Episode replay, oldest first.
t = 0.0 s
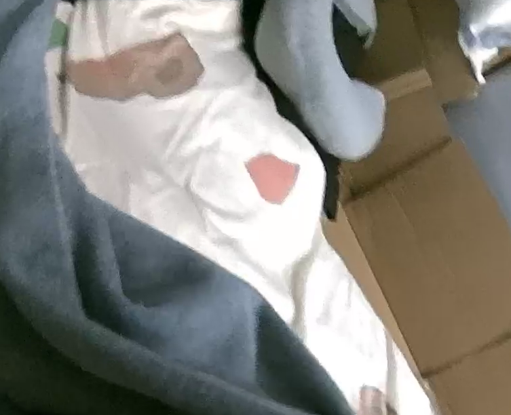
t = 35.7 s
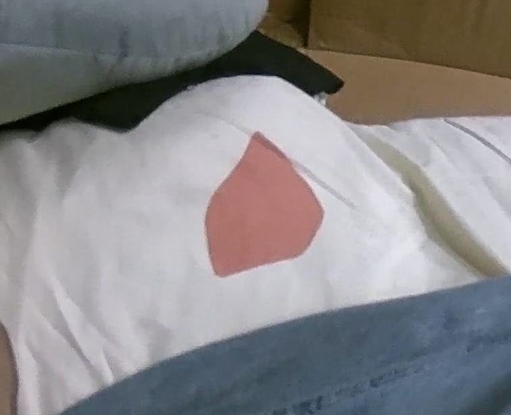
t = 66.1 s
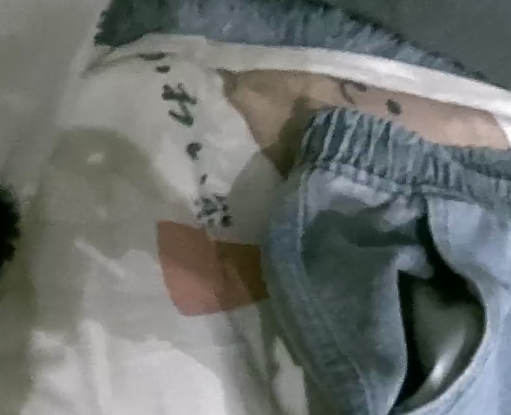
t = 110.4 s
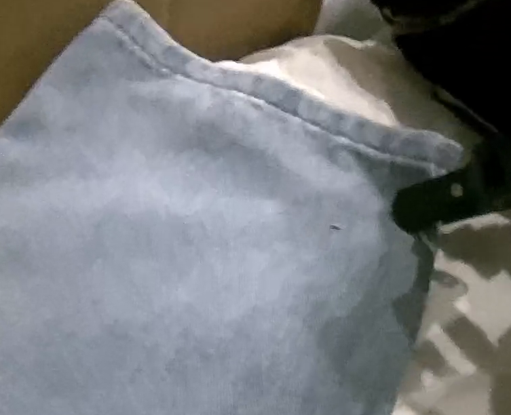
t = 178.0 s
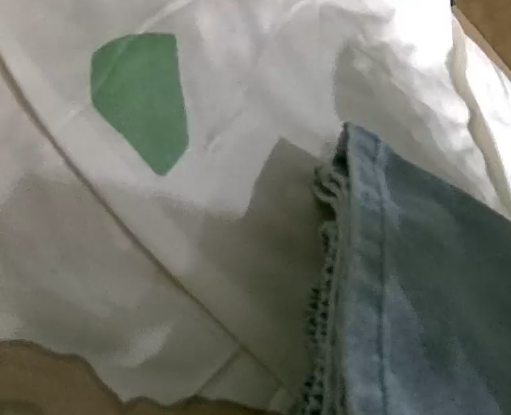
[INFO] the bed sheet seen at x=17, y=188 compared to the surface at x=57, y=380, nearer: the surface at x=57, y=380
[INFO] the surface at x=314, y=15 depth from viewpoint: 0.322 m
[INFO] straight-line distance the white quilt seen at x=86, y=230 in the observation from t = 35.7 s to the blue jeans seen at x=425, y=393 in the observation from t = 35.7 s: 0.159 m
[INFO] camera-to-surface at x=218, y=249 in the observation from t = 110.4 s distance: 0.185 m
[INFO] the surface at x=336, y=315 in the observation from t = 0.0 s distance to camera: 0.451 m
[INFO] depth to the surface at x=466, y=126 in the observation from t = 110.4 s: 0.244 m
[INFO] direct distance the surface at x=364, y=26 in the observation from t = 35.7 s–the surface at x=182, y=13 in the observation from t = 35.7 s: 0.227 m
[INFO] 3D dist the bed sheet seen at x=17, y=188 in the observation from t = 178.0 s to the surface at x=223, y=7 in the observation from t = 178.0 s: 0.161 m
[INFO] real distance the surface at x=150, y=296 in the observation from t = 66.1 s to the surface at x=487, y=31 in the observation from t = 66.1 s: 0.226 m
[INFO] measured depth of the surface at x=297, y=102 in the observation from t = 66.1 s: 0.247 m
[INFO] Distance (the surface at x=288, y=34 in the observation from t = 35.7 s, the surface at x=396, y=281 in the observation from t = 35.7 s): 0.296 m
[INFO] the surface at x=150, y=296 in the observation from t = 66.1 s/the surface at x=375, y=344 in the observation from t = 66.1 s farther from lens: the surface at x=150, y=296 in the observation from t = 66.1 s
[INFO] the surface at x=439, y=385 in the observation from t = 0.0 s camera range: 0.634 m
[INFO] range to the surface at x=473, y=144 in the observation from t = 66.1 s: 0.282 m
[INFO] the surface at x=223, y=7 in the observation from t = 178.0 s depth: 0.282 m
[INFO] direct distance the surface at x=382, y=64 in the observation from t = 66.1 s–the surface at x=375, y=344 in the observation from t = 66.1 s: 0.191 m
